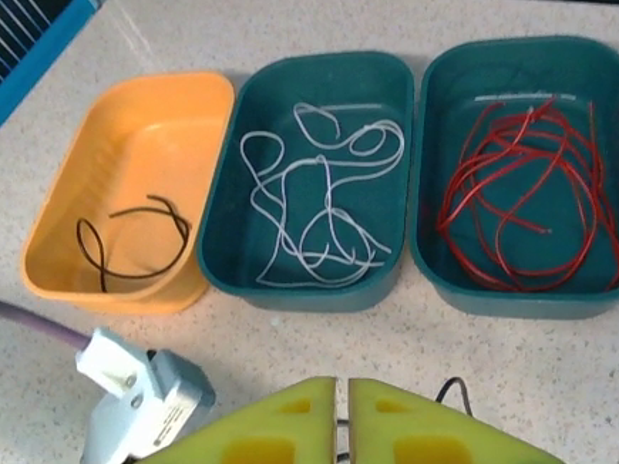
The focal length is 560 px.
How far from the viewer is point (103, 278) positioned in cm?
52.8

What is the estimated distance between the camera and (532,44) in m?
0.462

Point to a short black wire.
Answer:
(172, 212)

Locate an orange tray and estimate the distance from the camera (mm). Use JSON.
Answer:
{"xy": [152, 147], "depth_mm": 602}

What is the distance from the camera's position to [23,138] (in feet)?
2.212

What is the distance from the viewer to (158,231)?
0.542 meters

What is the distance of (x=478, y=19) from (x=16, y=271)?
0.545 metres

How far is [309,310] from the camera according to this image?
17.38 inches

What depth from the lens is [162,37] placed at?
70.9 centimetres

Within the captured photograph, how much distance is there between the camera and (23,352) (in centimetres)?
51.7

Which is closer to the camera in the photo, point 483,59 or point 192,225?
point 483,59

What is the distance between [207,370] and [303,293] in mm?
121

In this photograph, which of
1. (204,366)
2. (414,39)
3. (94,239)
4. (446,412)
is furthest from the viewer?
(414,39)

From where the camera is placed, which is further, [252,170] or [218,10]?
[218,10]

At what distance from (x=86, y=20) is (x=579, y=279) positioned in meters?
0.772

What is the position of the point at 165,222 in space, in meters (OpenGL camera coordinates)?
(-0.138, 0.009, -0.545)

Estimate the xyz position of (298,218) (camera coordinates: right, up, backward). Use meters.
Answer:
(-0.010, 0.013, -0.505)

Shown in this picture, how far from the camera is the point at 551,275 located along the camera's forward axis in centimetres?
41.8

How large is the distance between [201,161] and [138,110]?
9.4 centimetres
